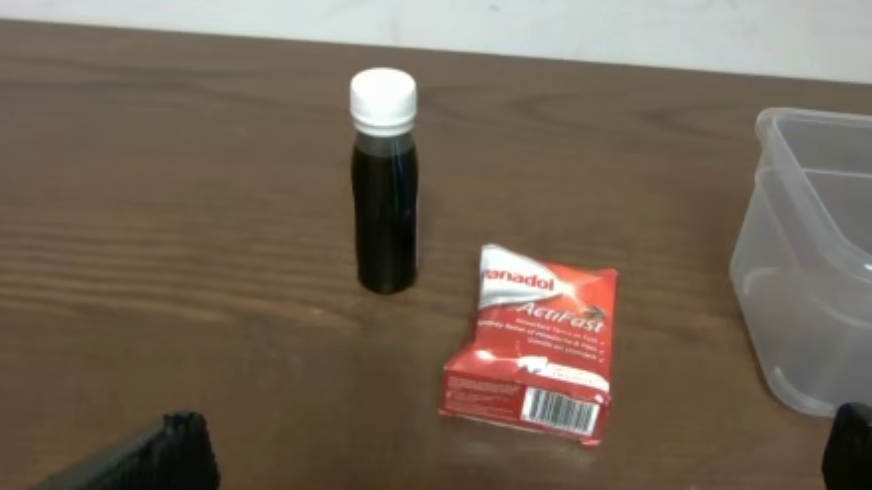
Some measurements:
What's the z-distance of the red Panadol packet located at [528, 377] from the camera? Measure in inches. Roughly is fine. 10 inches
To grasp the red Panadol packet located at [528, 377], what opening width is needed? Measure in inches. Roughly is fine. 2 inches
Could a parallel gripper set to 0.5 inches close around the white cap located at [383, 88]? Write 1 for yes and 0 for no. 0
The red Panadol packet located at [528, 377] to the white cap located at [383, 88], how far? Measure in inches. Roughly is fine. 5 inches
